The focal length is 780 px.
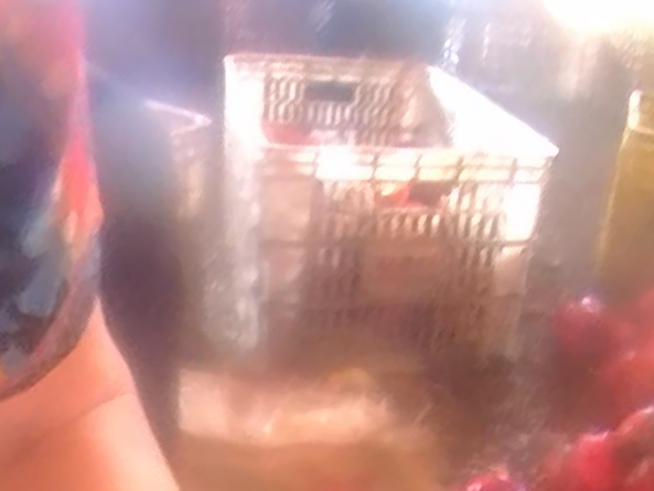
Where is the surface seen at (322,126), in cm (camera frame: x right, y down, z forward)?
(-0.7, -19.7, 129.2)

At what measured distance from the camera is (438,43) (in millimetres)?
2225

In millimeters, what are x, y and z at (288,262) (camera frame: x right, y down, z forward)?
(-42, 18, 863)

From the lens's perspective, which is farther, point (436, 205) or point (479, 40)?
point (479, 40)

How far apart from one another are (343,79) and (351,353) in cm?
51.8

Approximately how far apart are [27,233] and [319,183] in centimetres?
62.4

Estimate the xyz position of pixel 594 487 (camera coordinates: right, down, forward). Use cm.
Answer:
(23.7, 21.3, 68.6)

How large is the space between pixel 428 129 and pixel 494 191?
0.36 metres

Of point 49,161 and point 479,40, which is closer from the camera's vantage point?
point 49,161

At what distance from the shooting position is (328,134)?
128.9 cm

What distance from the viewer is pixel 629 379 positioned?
87.8cm

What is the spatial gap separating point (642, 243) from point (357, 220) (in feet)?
2.07

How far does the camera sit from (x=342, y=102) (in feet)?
4.08

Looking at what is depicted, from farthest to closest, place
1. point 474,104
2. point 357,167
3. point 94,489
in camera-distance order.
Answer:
point 474,104 > point 357,167 > point 94,489

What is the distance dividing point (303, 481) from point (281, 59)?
0.79m

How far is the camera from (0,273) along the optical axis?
9.22 inches

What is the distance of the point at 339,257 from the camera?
87.5cm

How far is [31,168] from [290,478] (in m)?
0.50

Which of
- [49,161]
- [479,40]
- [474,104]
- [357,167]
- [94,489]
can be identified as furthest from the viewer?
[479,40]

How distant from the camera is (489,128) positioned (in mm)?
1038

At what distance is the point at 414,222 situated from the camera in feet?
2.84

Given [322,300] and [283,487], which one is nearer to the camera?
[283,487]

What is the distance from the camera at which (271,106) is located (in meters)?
1.28
